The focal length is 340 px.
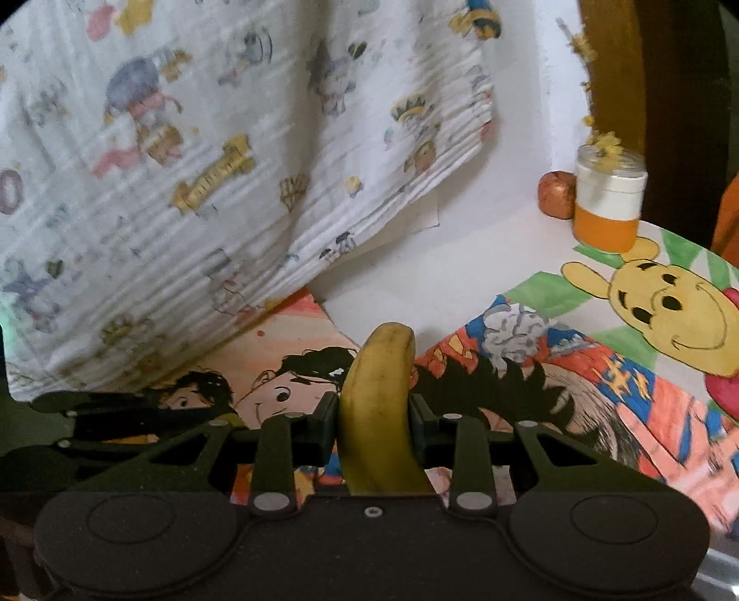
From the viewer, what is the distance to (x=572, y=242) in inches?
13.44

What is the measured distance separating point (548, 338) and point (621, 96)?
0.317 meters

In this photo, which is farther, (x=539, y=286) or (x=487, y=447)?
(x=539, y=286)

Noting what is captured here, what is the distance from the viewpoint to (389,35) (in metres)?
0.217

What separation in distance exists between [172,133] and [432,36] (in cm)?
22.9

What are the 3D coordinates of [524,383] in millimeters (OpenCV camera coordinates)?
(105, 45, 222)

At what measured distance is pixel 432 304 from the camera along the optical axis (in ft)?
1.016

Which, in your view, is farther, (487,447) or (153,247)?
(153,247)

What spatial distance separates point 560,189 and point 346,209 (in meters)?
0.264

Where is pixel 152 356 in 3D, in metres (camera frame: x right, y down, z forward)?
(-0.191, 0.032, 0.254)

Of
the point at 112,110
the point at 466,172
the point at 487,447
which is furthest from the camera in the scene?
the point at 466,172

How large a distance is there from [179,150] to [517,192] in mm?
385

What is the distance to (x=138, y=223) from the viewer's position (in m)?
0.198

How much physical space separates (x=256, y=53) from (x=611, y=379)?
1.084 feet

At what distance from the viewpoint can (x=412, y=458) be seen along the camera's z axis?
10.6 cm

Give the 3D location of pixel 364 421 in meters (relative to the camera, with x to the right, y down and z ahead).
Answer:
(-0.003, 0.035, 0.116)

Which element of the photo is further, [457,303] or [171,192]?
[457,303]

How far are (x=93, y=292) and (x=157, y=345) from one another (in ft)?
0.242

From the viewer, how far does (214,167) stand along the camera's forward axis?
20.8cm

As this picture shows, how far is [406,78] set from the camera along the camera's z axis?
23.7cm

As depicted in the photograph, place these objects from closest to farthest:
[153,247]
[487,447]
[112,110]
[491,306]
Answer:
1. [487,447]
2. [112,110]
3. [153,247]
4. [491,306]

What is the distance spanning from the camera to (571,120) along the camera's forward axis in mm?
348

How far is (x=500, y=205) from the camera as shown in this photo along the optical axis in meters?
0.397
